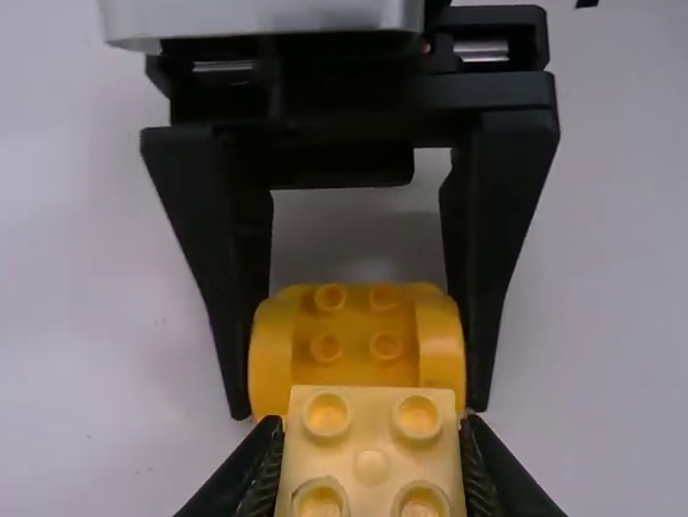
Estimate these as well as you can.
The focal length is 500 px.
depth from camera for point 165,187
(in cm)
12.2
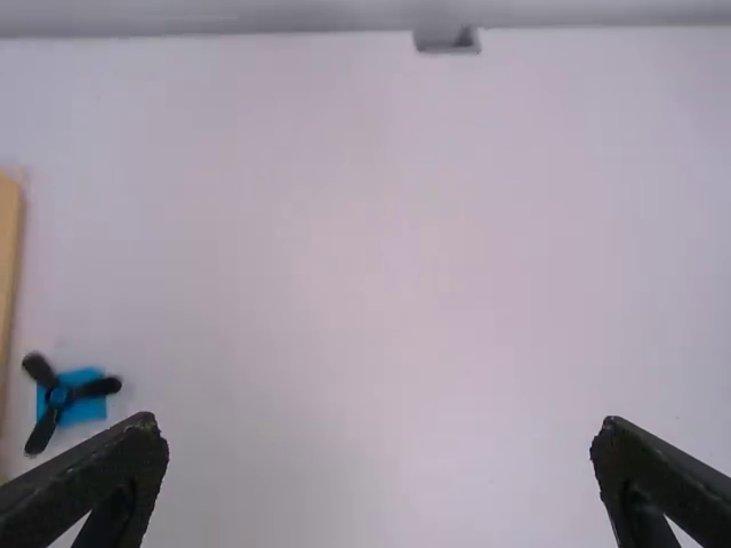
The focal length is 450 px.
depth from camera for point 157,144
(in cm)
35.0
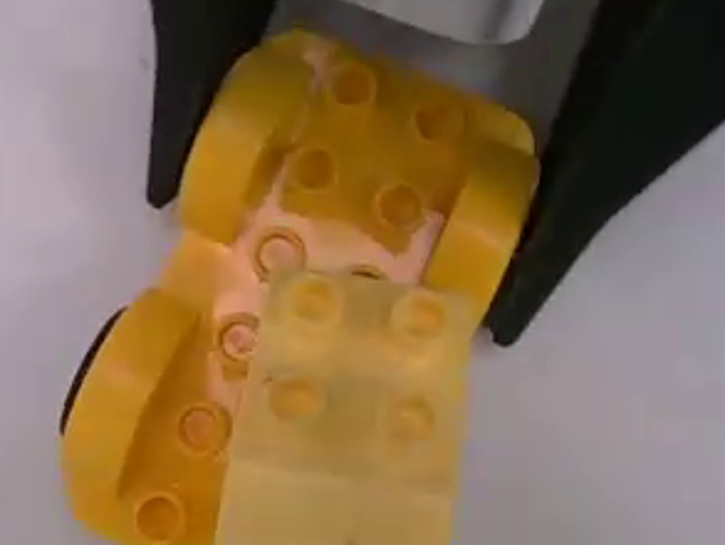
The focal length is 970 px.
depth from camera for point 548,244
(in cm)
16.1
